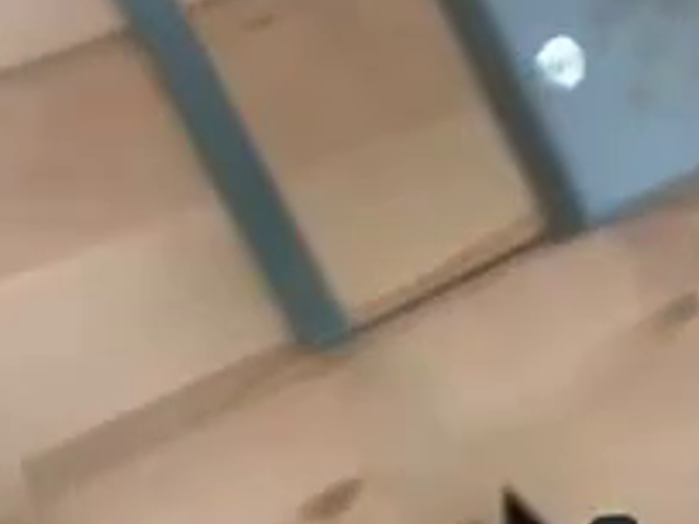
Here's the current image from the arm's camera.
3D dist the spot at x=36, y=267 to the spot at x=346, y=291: 8.4 centimeters
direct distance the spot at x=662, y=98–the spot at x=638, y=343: 18.2 centimeters
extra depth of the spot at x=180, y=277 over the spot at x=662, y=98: 12.0 centimeters
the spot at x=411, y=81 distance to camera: 37.4 centimeters
